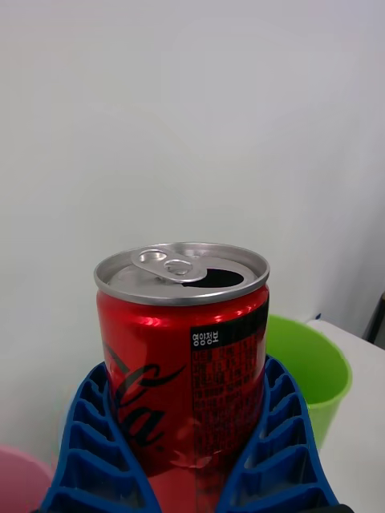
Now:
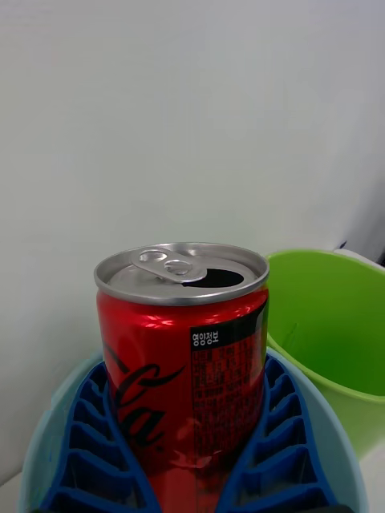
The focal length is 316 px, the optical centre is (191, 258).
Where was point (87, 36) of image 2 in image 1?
[109, 192]
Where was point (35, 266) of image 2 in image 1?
[66, 325]
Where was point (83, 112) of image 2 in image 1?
[104, 230]
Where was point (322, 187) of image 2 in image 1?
[285, 268]
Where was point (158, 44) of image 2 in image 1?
[149, 190]
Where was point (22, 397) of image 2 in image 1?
[43, 432]
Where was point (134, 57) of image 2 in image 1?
[135, 198]
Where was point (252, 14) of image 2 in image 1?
[209, 167]
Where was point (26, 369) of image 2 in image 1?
[50, 407]
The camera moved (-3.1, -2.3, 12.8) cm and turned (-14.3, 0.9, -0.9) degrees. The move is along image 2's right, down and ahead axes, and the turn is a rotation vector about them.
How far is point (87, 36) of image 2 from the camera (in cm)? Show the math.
In image 1: (109, 192)
Lens distortion: small
Without the rotation = (109, 192) rotated by (14.3, -0.9, 0.9) degrees = (98, 101)
Shift in y = 101 - 36 = 65 px
Pixels from centre = 101 - 258 = -157 px
Depth = (focal length * move down - pixels from centre * move ahead) / shift = (316 * (-2.3) - (-157) * 12.8) / 65 = (-726.8 - (-2009.6)) / 65 = 1282.8 / 65 = 19.7 cm
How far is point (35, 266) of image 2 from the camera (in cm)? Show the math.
In image 1: (66, 325)
Lens distortion: small
Without the rotation = (66, 325) rotated by (14.3, -0.9, 0.9) degrees = (62, 243)
Shift in x = 62 - 35 = 27 px
Pixels from centre = 62 - 191 = -129 px
Depth = (focal length * move right - pixels from centre * move ahead) / shift = (316 * (-3.1) - (-129) * 12.8) / 27 = (-979.6 - (-1651.2)) / 27 = 671.6 / 27 = 24.9 cm
